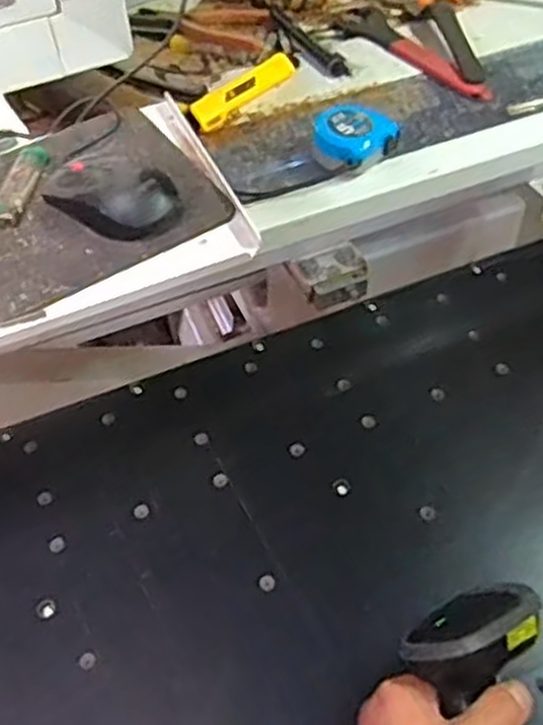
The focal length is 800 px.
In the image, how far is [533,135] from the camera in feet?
2.607

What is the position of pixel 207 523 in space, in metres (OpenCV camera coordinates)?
(-0.053, 0.129, 0.669)

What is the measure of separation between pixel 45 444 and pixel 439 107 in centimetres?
51.7

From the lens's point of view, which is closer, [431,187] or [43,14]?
[43,14]

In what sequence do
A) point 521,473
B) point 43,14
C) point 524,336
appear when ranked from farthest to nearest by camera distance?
point 524,336 → point 521,473 → point 43,14

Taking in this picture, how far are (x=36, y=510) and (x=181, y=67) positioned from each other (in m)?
0.508

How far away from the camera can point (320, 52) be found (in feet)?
2.833

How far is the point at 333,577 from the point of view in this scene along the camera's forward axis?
2.102ft

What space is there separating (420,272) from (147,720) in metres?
0.960

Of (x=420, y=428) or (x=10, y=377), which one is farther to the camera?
(x=10, y=377)

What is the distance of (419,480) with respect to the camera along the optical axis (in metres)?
0.695

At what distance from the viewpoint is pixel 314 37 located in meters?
0.911

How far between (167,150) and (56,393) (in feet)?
1.912

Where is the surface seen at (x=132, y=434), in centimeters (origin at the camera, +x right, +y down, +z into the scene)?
(-12.6, 6.4, 72.7)

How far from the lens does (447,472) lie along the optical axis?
0.703 meters

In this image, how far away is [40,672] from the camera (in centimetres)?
60.1

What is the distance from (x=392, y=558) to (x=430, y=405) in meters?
0.154

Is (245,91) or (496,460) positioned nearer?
(496,460)

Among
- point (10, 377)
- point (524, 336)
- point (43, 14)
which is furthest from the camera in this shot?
point (10, 377)

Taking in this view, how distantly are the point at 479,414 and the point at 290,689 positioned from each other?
11.46 inches

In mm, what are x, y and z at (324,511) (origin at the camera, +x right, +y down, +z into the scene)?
(43, 120, 675)

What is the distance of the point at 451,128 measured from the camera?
2.605 feet

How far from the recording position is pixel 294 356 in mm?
782
